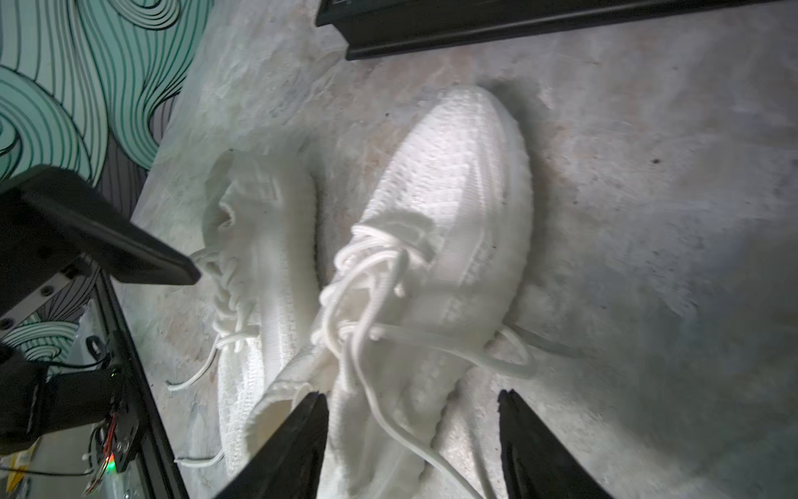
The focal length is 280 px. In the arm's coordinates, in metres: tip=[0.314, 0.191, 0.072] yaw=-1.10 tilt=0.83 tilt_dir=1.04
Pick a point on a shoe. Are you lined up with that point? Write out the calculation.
Shoe: pixel (417, 298)
Where the gripper would land if lowered straight down: (463, 375)
Error right in the picture ~ -0.010 m
Error up in the picture ~ 0.035 m
Picture right, in the arm's axes = (cos(yaw), sin(yaw)) = (cos(-1.10), sin(-1.10)) = (0.454, -0.891)
Picture up, in the arm's axes = (-sin(yaw), cos(yaw)) = (0.891, 0.454)
Move = error right * picture right + error up * picture up = -0.010 * (0.454, -0.891) + 0.035 * (0.891, 0.454) = (0.027, 0.025) m
New position = tip + move = (0.314, 0.191) + (0.027, 0.025) = (0.341, 0.216) m
Distance to move = sqrt(0.027**2 + 0.025**2) = 0.037 m
Lined up (within 0.02 m)? 0.037 >= 0.02, so no
